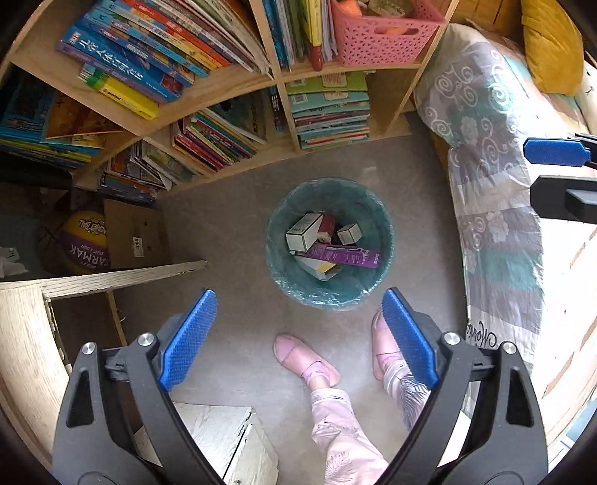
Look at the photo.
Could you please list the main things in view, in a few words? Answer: Shelves, books, bin, boxes, bed, pillow, slippers
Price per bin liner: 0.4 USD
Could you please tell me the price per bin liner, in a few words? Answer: 0.4 USD
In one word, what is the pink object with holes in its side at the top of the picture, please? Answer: Basket
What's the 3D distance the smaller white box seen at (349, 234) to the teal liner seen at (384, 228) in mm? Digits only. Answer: 135
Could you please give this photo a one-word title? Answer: Bedroom
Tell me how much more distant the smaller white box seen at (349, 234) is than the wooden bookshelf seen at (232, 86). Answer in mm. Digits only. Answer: 222
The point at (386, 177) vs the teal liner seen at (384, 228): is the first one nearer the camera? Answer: no
